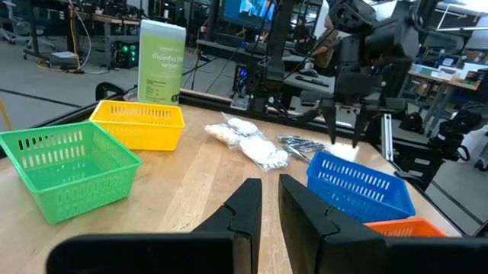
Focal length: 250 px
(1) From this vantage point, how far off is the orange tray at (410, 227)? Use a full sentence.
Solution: The camera sees the orange tray at a depth of 317 mm.
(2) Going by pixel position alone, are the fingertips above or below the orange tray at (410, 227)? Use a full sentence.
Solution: The fingertips appear above the orange tray at (410, 227) in the picture.
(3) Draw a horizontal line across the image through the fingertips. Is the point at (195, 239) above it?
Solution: No.
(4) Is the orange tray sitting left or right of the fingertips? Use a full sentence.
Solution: The orange tray is positioned to the gripper's right.
